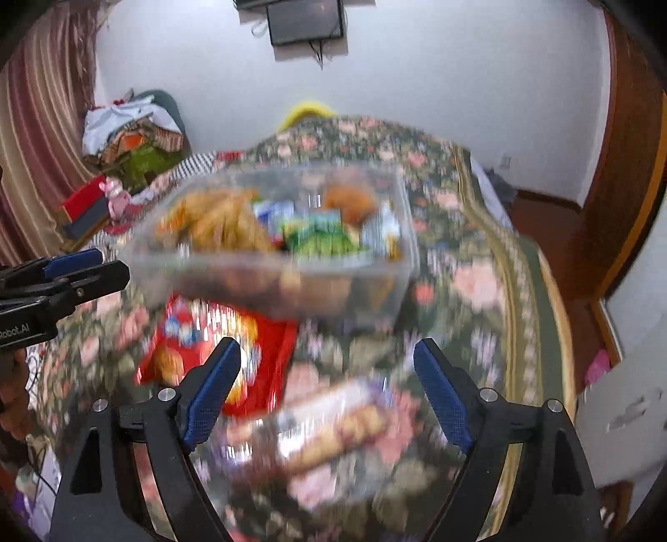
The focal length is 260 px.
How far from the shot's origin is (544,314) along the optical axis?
0.585ft

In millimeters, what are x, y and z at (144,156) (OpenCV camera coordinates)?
(-1112, -741, 1165)

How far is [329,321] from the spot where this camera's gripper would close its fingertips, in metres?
0.081

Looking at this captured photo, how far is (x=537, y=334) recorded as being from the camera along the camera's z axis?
0.557ft

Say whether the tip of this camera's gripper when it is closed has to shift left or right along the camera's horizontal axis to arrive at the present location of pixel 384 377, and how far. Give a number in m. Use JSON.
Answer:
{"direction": "right", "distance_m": 0.043}

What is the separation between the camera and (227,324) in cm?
18.7

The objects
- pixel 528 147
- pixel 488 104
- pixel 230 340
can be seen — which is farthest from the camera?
pixel 528 147

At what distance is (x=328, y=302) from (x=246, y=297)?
2.62 inches

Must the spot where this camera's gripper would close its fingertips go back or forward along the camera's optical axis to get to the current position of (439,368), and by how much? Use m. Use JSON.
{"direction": "back", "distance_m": 0.046}

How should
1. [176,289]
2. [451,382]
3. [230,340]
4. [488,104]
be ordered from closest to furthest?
[451,382]
[230,340]
[176,289]
[488,104]

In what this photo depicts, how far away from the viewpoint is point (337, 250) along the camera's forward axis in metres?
0.188

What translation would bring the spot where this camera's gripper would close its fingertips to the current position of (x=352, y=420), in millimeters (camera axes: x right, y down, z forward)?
(15, 50, 10)

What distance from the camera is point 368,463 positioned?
0.132 metres

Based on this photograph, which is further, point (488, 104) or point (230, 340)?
point (488, 104)

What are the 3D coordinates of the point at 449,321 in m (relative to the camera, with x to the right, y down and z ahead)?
(0.101, 0.036, 0.193)

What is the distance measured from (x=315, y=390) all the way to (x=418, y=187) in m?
0.424

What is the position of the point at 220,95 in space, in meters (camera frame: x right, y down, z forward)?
(-0.662, -1.141, 1.225)

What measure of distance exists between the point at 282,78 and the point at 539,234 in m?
1.783

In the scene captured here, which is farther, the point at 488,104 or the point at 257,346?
the point at 488,104

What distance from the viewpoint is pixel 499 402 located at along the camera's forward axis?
6.1cm

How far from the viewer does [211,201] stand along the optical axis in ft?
0.638

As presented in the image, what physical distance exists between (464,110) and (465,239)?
1.424 meters

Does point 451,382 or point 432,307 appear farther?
point 432,307

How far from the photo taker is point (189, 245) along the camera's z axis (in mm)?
196

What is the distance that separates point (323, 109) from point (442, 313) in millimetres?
1483

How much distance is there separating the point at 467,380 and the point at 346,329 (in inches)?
5.41

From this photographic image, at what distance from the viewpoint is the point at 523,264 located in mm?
211
